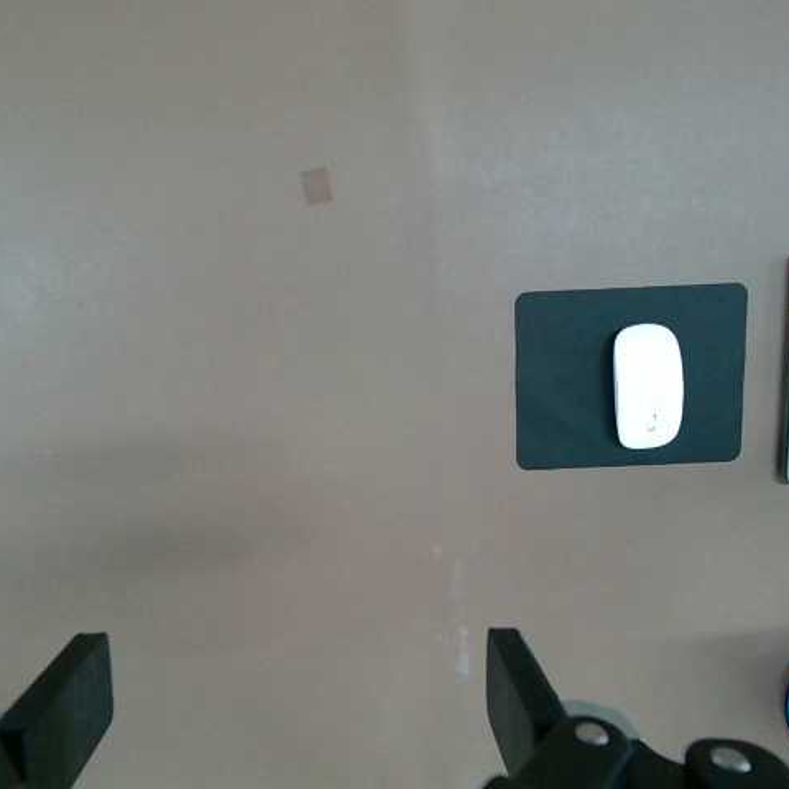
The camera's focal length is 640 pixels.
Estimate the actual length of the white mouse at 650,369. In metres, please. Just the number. 0.111
